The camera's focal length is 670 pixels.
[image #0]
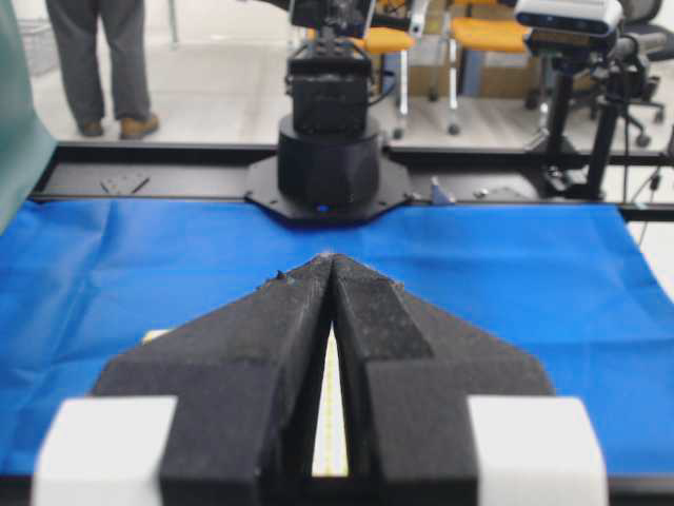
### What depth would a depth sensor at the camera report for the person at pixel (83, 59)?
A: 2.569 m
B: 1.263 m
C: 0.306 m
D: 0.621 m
A

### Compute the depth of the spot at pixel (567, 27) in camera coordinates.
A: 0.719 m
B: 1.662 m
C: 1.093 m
A

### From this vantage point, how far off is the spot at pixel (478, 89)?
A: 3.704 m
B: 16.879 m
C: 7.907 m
A

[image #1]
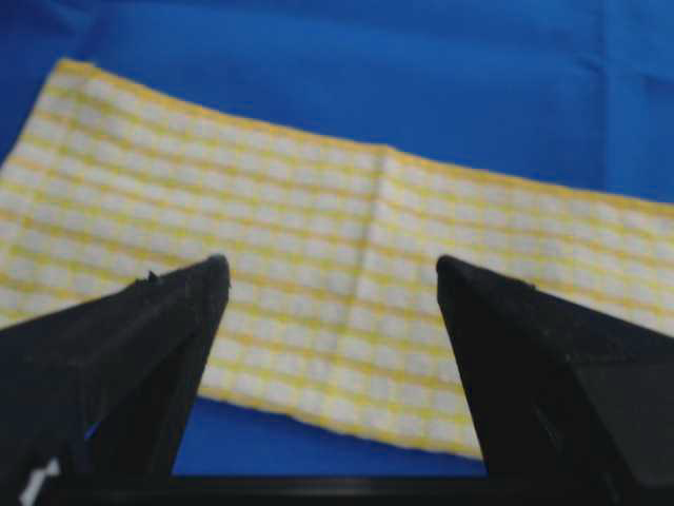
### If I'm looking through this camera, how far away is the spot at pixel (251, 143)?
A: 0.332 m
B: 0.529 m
A

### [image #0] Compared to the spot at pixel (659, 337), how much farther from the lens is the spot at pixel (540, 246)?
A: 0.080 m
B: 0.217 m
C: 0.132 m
C

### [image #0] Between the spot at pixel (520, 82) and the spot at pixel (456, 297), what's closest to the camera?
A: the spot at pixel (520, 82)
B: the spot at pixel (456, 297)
B

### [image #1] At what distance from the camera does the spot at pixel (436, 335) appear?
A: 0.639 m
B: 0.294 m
B

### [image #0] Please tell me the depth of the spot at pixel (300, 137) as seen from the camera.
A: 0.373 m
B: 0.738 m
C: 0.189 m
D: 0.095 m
B

